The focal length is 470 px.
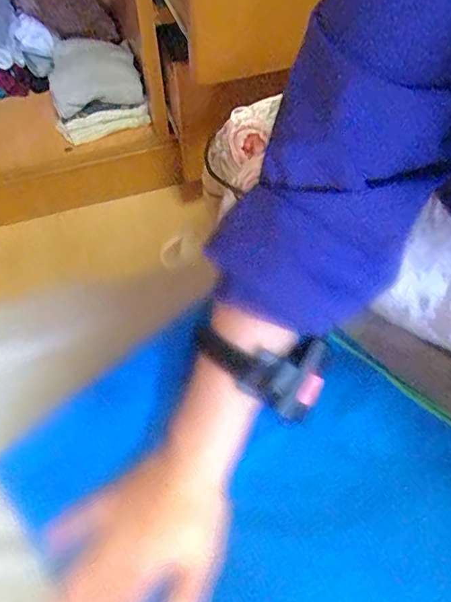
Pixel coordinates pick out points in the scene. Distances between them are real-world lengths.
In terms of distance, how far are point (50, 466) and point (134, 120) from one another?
2.730 feet

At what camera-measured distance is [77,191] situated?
40.59 inches

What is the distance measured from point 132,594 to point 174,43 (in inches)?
35.44

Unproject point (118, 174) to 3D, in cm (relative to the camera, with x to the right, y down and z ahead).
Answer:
(-24.3, -28.9, 105.4)

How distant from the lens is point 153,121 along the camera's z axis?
1023 mm

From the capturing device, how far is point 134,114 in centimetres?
101.0

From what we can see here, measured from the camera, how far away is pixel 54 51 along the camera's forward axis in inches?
42.08

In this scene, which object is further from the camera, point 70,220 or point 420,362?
point 70,220

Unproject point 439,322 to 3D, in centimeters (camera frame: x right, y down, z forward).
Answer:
(19.0, 1.9, 42.2)

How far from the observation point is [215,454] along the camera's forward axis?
1.168 ft

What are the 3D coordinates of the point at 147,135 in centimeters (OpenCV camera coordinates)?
(-17.5, -37.1, 103.5)

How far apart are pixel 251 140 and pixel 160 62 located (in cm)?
48.1

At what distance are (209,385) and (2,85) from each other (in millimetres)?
1012

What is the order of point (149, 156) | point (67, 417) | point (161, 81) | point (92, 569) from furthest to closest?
point (149, 156) → point (161, 81) → point (67, 417) → point (92, 569)

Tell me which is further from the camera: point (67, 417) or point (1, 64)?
point (1, 64)

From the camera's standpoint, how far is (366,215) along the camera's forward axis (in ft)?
1.024

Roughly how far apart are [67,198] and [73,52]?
34.5cm

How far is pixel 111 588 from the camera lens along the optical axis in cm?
33.7

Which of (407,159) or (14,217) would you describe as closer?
(407,159)

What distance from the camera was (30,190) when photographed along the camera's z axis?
98.6cm

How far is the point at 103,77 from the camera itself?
102.9 cm

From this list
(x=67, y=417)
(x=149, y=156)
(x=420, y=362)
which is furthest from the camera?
(x=149, y=156)

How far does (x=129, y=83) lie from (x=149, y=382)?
0.875 m
